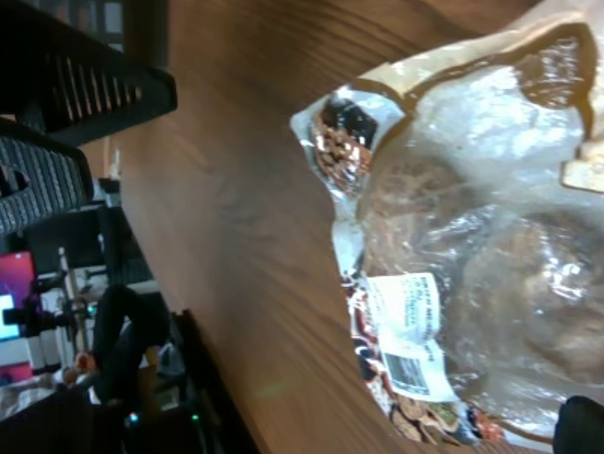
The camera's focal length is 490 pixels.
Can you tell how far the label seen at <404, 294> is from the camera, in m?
About 0.179 m.
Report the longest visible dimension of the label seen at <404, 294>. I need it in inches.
Roughly 1.9 in.
